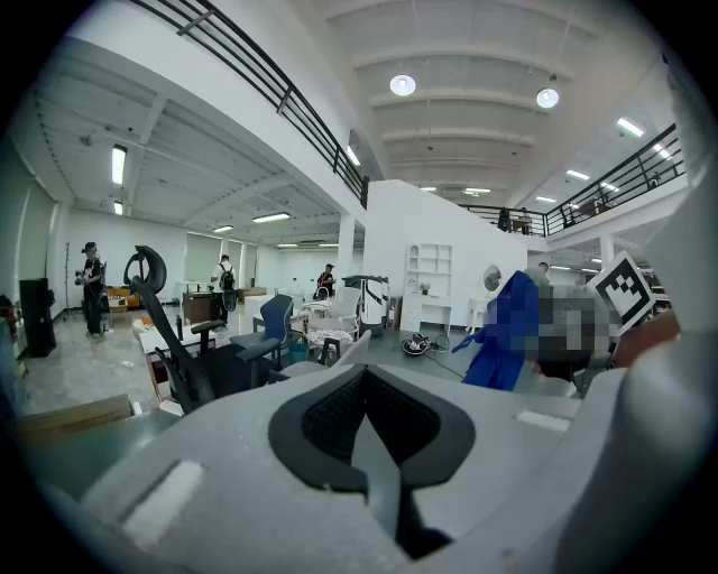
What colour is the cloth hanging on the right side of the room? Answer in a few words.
Bright blue

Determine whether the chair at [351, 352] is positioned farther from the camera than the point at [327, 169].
No

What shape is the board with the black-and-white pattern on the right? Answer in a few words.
A square, tilted

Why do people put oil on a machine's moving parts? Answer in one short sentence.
Oil reduces friction so the parts move smoothly and wear out more slowly.

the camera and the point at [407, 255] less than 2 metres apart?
No

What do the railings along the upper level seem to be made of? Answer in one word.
Metal

